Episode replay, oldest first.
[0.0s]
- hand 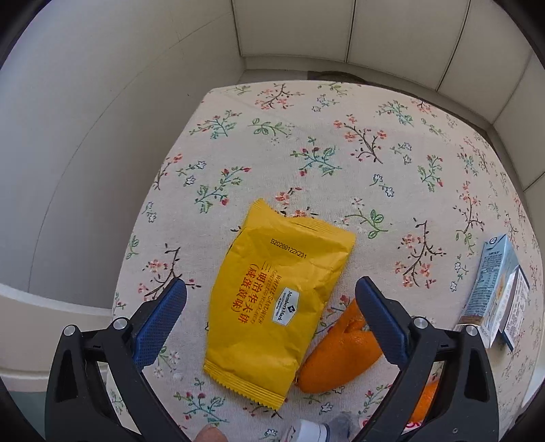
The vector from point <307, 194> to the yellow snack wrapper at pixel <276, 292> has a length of 3 inches.
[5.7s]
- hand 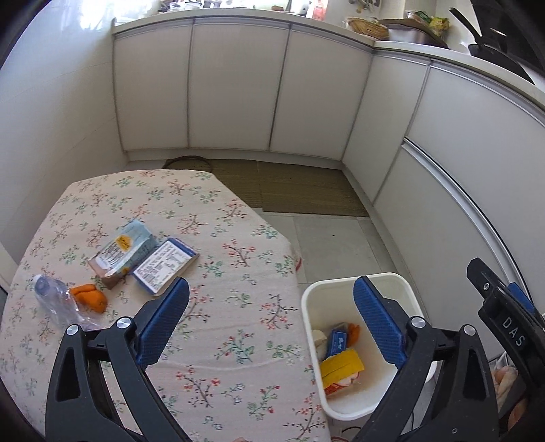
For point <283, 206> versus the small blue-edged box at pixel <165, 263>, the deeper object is point <283, 206>.
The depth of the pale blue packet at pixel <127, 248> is 11 inches.
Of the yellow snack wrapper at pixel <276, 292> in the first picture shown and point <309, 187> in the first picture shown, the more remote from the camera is point <309, 187> in the first picture shown.
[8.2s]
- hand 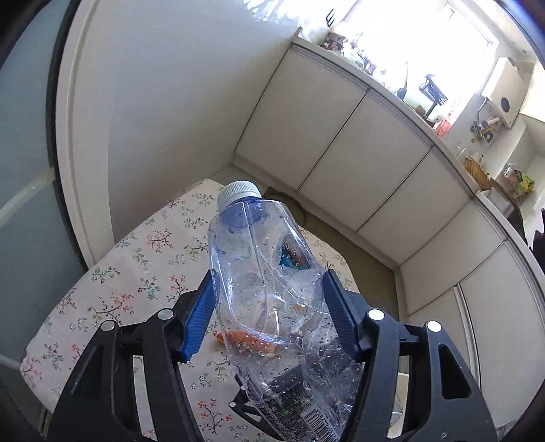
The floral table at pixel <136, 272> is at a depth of 11 inches.
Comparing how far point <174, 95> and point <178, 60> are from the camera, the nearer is point <178, 60>.
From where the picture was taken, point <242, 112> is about 32 inches away.
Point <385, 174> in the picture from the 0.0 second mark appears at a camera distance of 6 inches.
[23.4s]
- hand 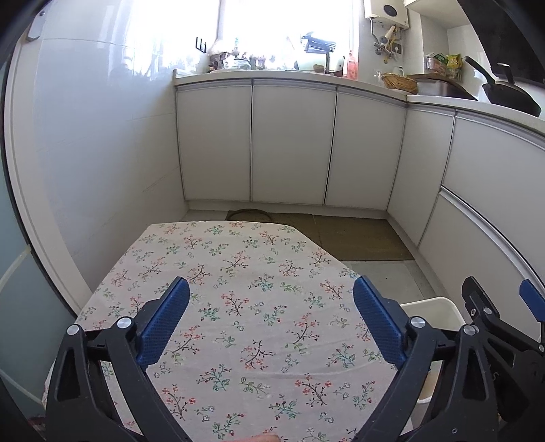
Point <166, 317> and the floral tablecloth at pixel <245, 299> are 12 inches apart.
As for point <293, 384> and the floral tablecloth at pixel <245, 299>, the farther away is the floral tablecloth at pixel <245, 299>.
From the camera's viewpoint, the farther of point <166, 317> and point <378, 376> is point <378, 376>.
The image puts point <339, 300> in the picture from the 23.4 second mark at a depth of 15 inches.
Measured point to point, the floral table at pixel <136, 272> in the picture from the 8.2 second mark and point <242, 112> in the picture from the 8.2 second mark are 30 inches apart.
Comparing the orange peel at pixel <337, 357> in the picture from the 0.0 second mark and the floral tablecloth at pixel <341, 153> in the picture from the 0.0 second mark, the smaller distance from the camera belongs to the orange peel.
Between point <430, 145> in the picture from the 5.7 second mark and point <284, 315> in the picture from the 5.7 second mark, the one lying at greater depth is point <430, 145> in the picture from the 5.7 second mark.
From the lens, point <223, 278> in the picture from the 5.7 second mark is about 12 inches away.
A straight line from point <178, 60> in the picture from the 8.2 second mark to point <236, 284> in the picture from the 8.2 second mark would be 18 inches long.
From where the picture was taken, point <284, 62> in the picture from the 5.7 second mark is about 27 inches away.
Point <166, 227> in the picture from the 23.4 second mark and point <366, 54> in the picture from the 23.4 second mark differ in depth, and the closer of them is point <166, 227> in the picture from the 23.4 second mark.
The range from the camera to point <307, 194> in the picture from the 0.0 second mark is 6 inches.
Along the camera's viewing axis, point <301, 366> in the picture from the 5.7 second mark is 8 inches out.
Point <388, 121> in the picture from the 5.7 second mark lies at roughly 26 inches from the camera.
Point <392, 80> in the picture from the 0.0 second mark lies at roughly 23 inches from the camera.
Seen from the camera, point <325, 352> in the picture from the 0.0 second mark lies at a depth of 4 inches.
